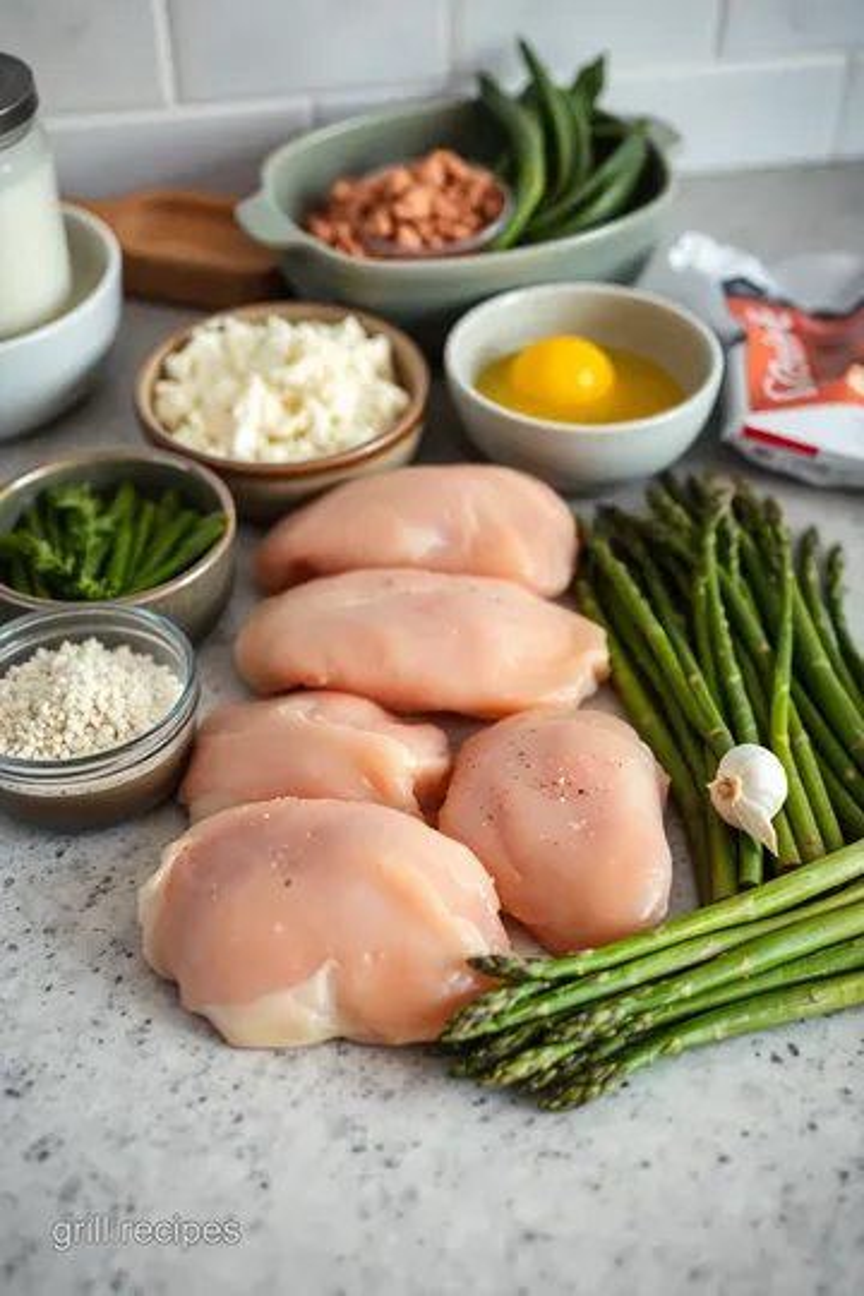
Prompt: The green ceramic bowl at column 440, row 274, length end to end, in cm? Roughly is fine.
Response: about 24 centimetres

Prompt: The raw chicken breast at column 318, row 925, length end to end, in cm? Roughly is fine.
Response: about 16 centimetres

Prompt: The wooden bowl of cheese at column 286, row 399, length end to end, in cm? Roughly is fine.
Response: about 16 centimetres

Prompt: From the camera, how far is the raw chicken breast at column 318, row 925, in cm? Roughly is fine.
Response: about 96 centimetres

